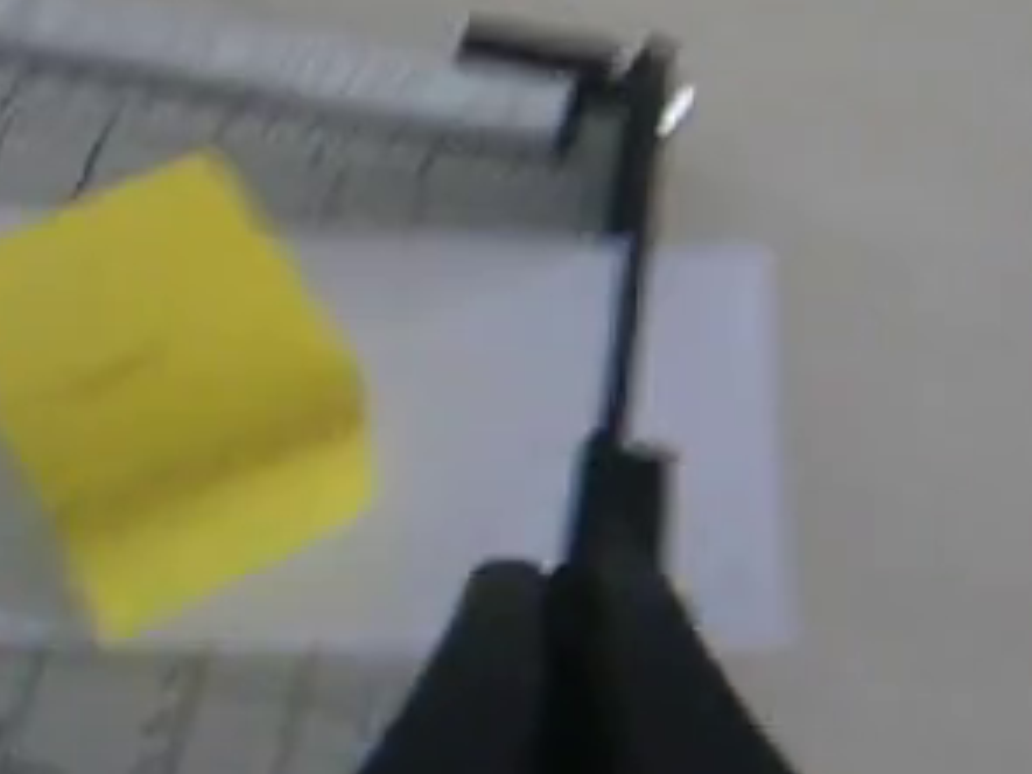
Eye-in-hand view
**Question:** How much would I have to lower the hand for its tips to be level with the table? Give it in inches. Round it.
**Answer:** I'd estimate 10 in.

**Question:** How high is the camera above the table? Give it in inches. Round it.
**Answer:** The camera is at 14 in.

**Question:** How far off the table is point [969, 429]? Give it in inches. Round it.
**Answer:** Its height is 0 in.

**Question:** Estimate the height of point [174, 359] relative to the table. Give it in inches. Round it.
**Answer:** It's 4 in up.

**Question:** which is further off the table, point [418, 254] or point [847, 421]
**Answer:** It's point [418, 254].

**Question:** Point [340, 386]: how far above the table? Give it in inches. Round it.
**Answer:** It's 4 in up.

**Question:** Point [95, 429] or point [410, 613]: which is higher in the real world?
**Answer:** It's point [95, 429].

